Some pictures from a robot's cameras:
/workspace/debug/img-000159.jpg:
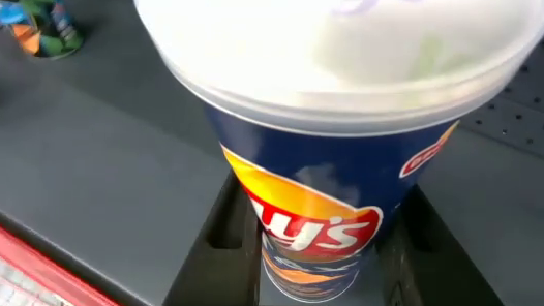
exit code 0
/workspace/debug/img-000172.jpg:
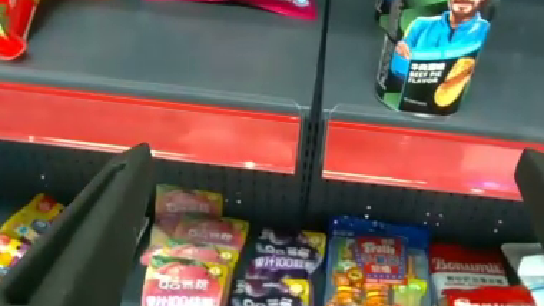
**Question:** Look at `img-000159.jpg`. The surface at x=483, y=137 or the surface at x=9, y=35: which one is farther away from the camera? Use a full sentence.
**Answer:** Of the surface at x=483, y=137 and the surface at x=9, y=35, the more distant from the viewpoint is the surface at x=9, y=35.

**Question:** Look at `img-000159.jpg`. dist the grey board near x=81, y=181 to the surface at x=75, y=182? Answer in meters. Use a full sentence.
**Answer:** Measured point to point, the grey board near x=81, y=181 and the surface at x=75, y=182 are 0.005 metres apart.

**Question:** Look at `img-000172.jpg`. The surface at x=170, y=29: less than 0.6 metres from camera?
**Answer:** Yes

